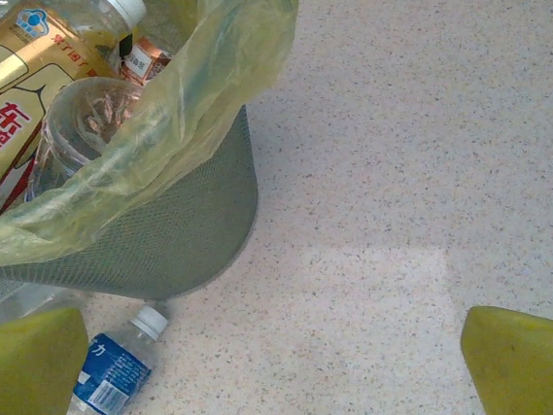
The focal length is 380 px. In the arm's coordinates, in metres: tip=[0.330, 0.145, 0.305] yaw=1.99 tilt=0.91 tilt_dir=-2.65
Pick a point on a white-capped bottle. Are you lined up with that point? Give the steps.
White-capped bottle: pixel (121, 359)
Spot straight below the gripper: (301, 355)
Offset right in the image ≈ -0.149 m
Offset up in the image ≈ -0.003 m
Image right, in the arm's axes = (cos(yaw), sin(yaw)) = (cos(1.99), sin(1.99)) = (-0.407, 0.913)
Image up, in the arm's axes = (-sin(yaw), cos(yaw)) = (-0.913, -0.407)
Move = offset right × image right + offset up × image up = -0.149 × (-0.407, 0.913) + (-0.003) × (-0.913, -0.407) = (0.063, -0.135) m
Goal = tip + move = (0.330, 0.145) + (0.063, -0.135) = (0.393, 0.010) m
Length of the move = √(0.063² + (-0.135)²) = 0.149 m
Lined up (within 0.02 m)? 0.149 ≥ 0.02, so no
